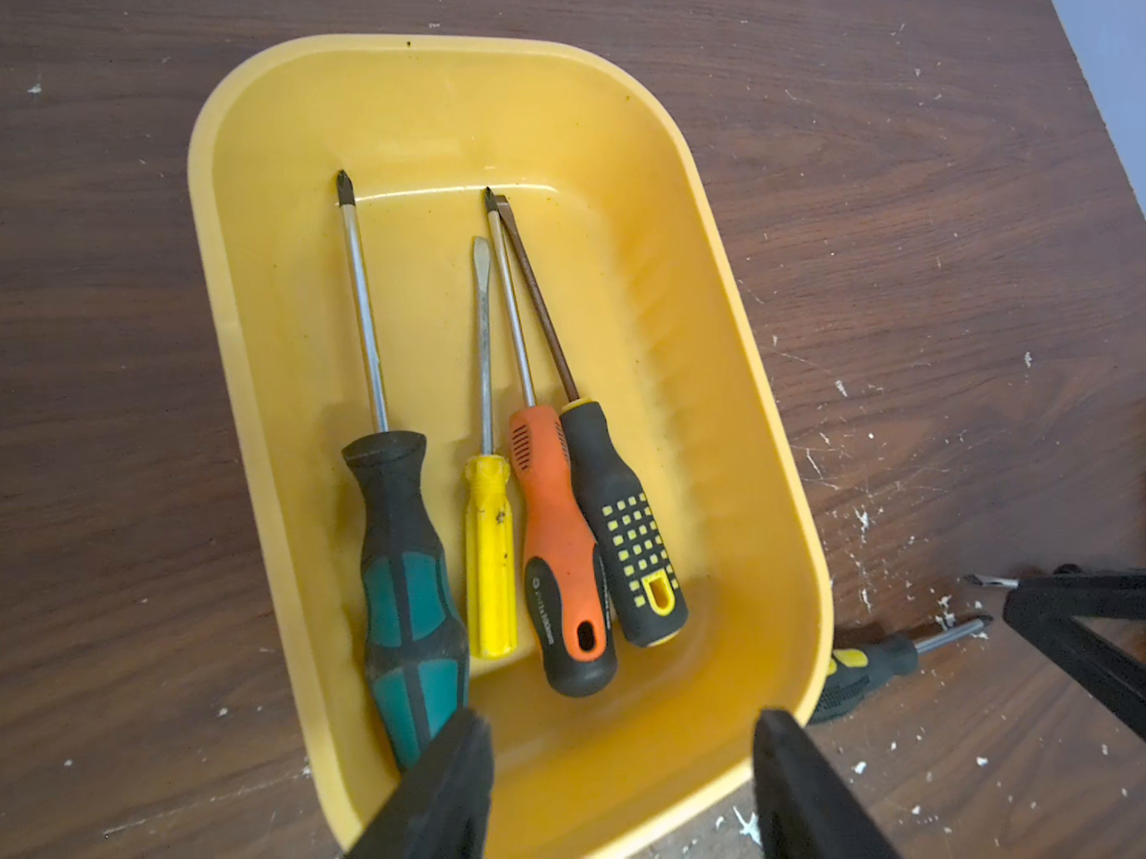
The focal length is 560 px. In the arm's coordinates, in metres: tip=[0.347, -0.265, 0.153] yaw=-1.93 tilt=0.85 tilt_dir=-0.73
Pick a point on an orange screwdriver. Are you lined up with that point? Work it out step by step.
Orange screwdriver: pixel (567, 586)
Going straight down, the gripper lands at: (490, 650)
Offset right in the image ≈ 0.022 m
Offset up in the image ≈ 0.020 m
Image right, in the arm's axes = (cos(yaw), sin(yaw)) = (cos(-1.93), sin(-1.93)) = (-0.352, -0.936)
Image up, in the arm's axes = (-sin(yaw), cos(yaw)) = (0.936, -0.352)
Move = offset right × image right + offset up × image up = 0.022 × (-0.352, -0.936) + 0.020 × (0.936, -0.352) = (0.011, -0.028) m
Goal = tip + move = (0.347, -0.265) + (0.011, -0.028) = (0.358, -0.293) m
Distance to move = √(0.011² + (-0.028)²) = 0.030 m
Lined up (within 0.02 m)? 0.030 ≥ 0.02, so no
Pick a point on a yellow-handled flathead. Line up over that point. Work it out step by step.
Yellow-handled flathead: pixel (489, 517)
Going straight down, the gripper lands at: (490, 650)
Offset right in the image ≈ -0.003 m
Offset up in the image ≈ 0.043 m
Image right, in the arm's axes = (cos(yaw), sin(yaw)) = (cos(-1.93), sin(-1.93)) = (-0.352, -0.936)
Image up, in the arm's axes = (-sin(yaw), cos(yaw)) = (0.936, -0.352)
Move = offset right × image right + offset up × image up = -0.003 × (-0.352, -0.936) + 0.043 × (0.936, -0.352) = (0.041, -0.012) m
Goal = tip + move = (0.347, -0.265) + (0.041, -0.012) = (0.388, -0.277) m
Distance to move = √(0.041² + (-0.012)²) = 0.043 m
Lined up to begin with (within 0.02 m)? 0.043 ≥ 0.02, so no
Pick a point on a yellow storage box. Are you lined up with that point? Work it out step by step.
Yellow storage box: pixel (440, 116)
Going straight down, the gripper lands at: (490, 650)
Offset right in the image ≈ -0.036 m
Offset up in the image ≈ 0.186 m
Image right, in the arm's axes = (cos(yaw), sin(yaw)) = (cos(-1.93), sin(-1.93)) = (-0.352, -0.936)
Image up, in the arm's axes = (-sin(yaw), cos(yaw)) = (0.936, -0.352)
Move = offset right × image right + offset up × image up = -0.036 × (-0.352, -0.936) + 0.186 × (0.936, -0.352) = (0.187, -0.032) m
Goal = tip + move = (0.347, -0.265) + (0.187, -0.032) = (0.534, -0.297) m
Distance to move = √(0.187² + (-0.032)²) = 0.190 m
Lined up (within 0.02 m)? 0.190 ≥ 0.02, so no
